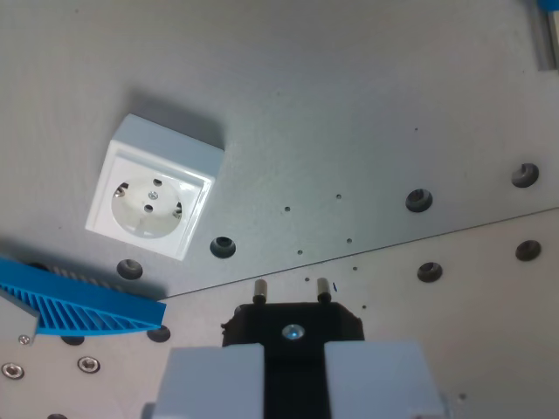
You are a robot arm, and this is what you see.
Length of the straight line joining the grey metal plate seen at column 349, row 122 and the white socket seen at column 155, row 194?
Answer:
approx. 12.6 centimetres
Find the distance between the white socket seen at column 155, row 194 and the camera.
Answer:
approx. 32.0 centimetres
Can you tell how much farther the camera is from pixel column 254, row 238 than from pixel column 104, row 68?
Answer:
approx. 5.4 centimetres
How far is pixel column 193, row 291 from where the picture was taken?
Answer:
approx. 39.3 centimetres
